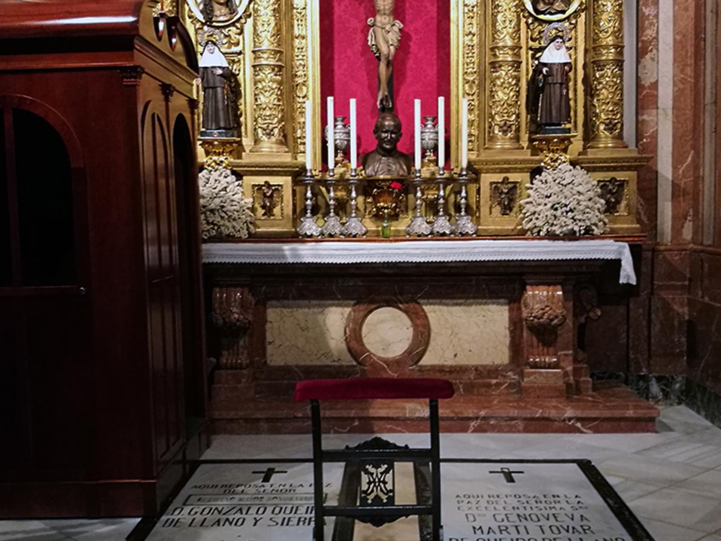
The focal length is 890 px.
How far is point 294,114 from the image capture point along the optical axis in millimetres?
7945

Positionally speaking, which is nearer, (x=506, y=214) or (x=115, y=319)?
(x=115, y=319)

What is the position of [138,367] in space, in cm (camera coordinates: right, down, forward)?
(-119, 52, 474)

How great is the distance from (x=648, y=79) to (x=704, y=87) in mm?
527

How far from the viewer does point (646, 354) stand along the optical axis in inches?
310

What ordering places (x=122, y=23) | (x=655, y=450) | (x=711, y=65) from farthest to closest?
1. (x=711, y=65)
2. (x=655, y=450)
3. (x=122, y=23)

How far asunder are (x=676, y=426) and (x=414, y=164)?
3.05 metres

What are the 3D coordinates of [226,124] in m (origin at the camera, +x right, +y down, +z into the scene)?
(-1.11, -1.21, 7.43)

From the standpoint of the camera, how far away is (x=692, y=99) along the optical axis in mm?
7718

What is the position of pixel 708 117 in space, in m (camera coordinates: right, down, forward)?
(2.91, -1.28, 7.39)

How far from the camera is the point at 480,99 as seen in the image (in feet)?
25.8

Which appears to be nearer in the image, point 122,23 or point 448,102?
point 122,23

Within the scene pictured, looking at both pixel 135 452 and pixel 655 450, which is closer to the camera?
pixel 135 452

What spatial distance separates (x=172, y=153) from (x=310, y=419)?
2.33 m

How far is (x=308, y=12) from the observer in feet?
25.7

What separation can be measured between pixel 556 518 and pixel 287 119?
449 centimetres

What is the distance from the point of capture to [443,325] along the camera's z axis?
7.00m

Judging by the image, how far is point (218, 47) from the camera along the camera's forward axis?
7731 millimetres

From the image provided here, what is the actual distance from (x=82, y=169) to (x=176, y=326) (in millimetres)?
1271

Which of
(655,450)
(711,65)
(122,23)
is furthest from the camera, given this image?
(711,65)

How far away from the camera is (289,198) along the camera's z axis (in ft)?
25.1

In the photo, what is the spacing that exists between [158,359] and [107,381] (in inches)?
14.5

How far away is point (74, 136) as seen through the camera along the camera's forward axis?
15.4 feet
